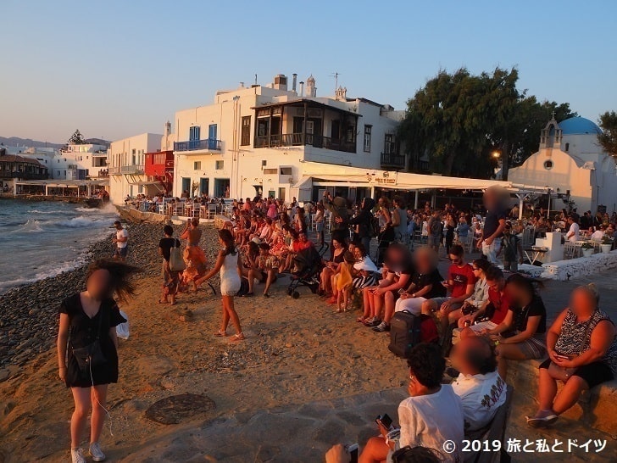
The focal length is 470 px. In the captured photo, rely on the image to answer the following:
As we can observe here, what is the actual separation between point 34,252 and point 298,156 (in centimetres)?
1423

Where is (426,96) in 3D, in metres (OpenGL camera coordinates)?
(7.77, 8.88, -31.16)

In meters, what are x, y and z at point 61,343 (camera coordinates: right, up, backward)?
(-1.83, -0.82, -3.51)

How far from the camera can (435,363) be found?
257 cm

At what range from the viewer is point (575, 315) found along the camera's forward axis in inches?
148

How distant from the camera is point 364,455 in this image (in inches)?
107

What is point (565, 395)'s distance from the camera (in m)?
3.64

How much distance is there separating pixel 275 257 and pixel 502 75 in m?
25.6

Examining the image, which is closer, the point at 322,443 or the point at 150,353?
the point at 322,443

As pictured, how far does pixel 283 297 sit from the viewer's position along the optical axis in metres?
8.59

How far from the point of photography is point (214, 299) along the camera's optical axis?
883 centimetres

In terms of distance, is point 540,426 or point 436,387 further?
point 540,426

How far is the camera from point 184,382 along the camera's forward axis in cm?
507

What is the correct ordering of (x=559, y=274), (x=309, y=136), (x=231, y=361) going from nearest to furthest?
(x=231, y=361), (x=559, y=274), (x=309, y=136)

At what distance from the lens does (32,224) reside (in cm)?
3478

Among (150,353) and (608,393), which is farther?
(150,353)

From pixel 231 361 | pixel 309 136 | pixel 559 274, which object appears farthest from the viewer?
pixel 309 136

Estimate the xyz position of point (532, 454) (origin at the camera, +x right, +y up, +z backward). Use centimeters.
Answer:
(162, -162, -343)

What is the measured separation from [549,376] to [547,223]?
13634 mm

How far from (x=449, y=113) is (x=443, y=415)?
98.4 feet

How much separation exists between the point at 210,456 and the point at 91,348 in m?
1.19

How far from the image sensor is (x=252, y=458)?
3.42 meters

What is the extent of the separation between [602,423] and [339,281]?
13.9ft
